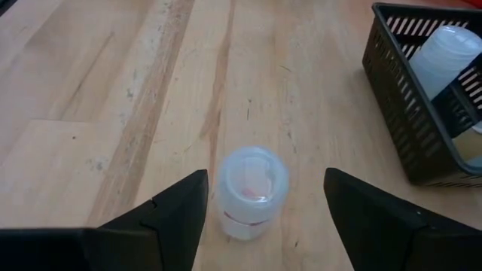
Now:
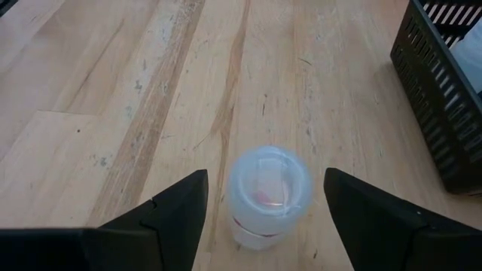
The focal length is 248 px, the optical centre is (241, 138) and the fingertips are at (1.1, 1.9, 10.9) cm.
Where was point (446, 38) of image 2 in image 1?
[409, 47]
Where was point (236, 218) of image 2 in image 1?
[226, 211]
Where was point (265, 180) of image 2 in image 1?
[251, 177]
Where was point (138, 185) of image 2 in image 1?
[133, 187]
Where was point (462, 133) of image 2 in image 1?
[419, 132]
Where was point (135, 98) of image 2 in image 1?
[127, 106]
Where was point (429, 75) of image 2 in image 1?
[393, 81]
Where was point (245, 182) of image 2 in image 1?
[233, 180]
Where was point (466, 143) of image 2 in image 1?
[422, 140]
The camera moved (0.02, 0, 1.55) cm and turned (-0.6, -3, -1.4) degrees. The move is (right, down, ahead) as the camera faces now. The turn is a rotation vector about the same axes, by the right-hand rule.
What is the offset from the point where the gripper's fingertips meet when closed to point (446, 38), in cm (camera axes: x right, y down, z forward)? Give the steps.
Match in image 1: (409, 47)
Lens distortion: small
Without the rotation = (409, 47) rotated by (0.6, 3, 1.4) degrees = (432, 45)
Disparity in x = 432 - 446 = -14 px
Pixels from centre = 432 - 241 = 191 px
Depth = (focal length · move right - pixels from centre · move ahead) / disparity = (248 · 0.02 - 191 · 1.55) / (-14) = (4.96 - 296.05) / (-14) = -291.09 / (-14) = 20.8 cm
Right of the camera ≈ 17.4 cm
Down from the camera ≈ -8.5 cm
From the fingertips = (right, down, depth) - fingertips = (17.4, -8.5, 20.8) - (1.1, 1.9, 10.9) = (16.3, -10.4, 9.9) cm
Between the fingers? no
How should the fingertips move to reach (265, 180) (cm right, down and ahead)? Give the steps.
Match in image 1: (251, 177)
Lens distortion: small
Without the rotation = (251, 177) rotated by (0.6, 3, 1.4) degrees = (263, 175)
Disparity in y = 175 - 180 = -5 px, too small to triangulate
Depth by eye ≈ 9.3 cm
Right of the camera = (x - centre x) · depth / focal length = (265 - 241) · 9.3 / 248 = 0.9 cm
Down from the camera = (y - centre y) · depth / focal length = (180 - 138) · 9.3 / 248 = 1.6 cm
From the fingertips = (right, down, depth) - fingertips = (0.9, 1.6, 9.3) - (1.1, 1.9, 10.9) = (-0.2, -0.3, -1.6) cm
Between the fingers? yes
